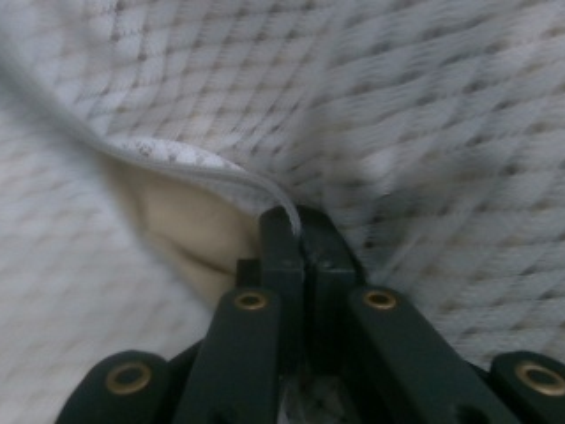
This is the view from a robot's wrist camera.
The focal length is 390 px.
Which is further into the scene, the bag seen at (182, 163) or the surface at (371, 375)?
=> the bag seen at (182, 163)
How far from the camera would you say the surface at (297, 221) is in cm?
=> 9.6 cm
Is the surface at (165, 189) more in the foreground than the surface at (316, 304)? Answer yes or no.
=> no
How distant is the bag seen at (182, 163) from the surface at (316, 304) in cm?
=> 6.2 cm
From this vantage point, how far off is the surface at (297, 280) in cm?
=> 7.8 cm
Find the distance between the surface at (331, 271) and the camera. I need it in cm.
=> 7.8 cm
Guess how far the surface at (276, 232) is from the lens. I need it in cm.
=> 9.4 cm
